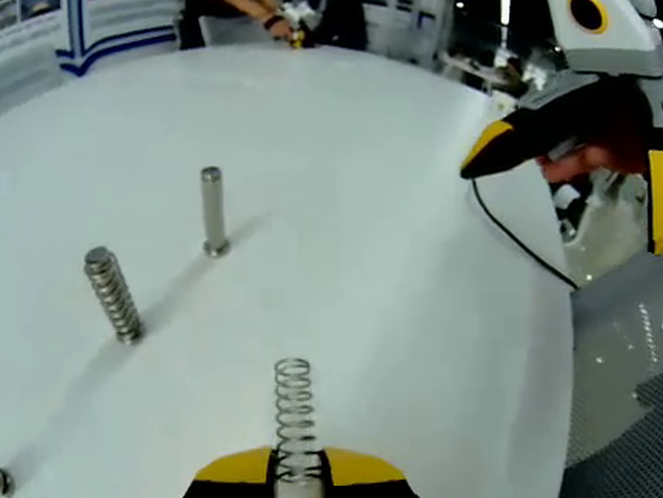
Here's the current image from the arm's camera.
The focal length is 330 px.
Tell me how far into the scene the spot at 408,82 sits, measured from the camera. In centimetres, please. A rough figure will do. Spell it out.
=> eighty-seven centimetres
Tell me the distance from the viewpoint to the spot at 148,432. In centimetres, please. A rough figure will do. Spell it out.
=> eleven centimetres
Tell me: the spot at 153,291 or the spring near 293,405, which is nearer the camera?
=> the spring near 293,405
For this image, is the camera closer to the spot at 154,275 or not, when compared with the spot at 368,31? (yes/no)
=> yes
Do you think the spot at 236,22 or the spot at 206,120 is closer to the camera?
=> the spot at 206,120
